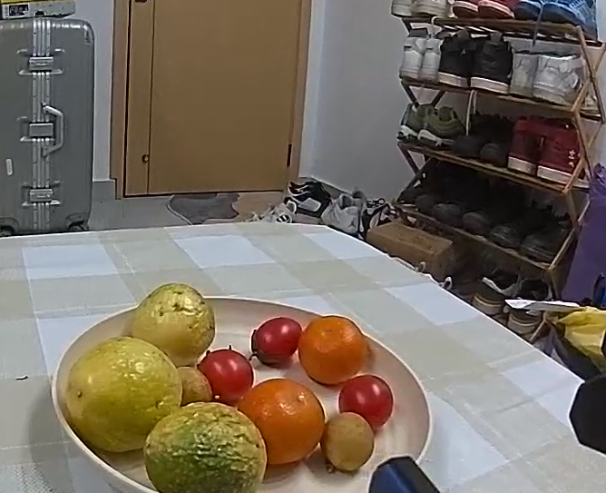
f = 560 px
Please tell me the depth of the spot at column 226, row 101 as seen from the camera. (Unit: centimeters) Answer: I'd say 247.0 cm.
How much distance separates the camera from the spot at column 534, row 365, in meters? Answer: 0.411 m from the camera.
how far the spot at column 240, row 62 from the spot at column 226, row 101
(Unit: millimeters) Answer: The distance is about 196 mm.
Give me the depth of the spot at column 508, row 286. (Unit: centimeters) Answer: Looks like 165.4 cm.
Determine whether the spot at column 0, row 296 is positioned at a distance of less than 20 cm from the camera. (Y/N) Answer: N
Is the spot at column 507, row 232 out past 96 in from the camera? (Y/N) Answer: N
